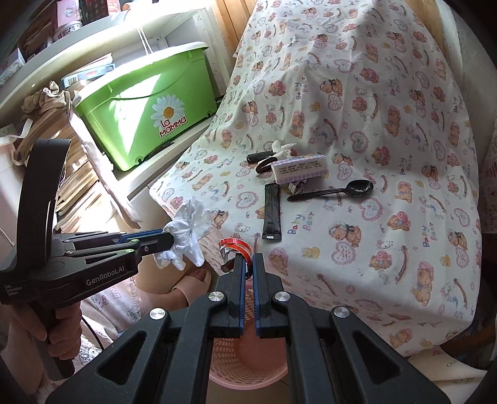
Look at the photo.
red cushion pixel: Not visible
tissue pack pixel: <300, 168>
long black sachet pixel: <272, 216>
